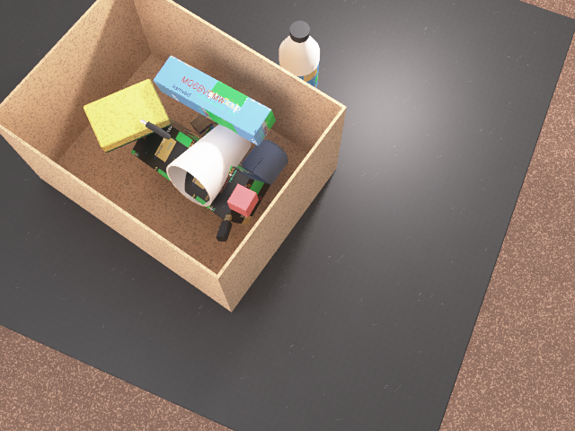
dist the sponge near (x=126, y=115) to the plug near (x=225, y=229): 23.2 centimeters
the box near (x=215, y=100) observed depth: 100.3 centimeters
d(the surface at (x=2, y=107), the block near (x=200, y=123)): 30.6 centimeters
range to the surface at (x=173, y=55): 118.3 centimeters
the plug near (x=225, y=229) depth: 98.6 centimeters
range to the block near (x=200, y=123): 113.3 centimeters
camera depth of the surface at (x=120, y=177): 116.3 centimeters
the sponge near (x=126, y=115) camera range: 103.1 centimeters
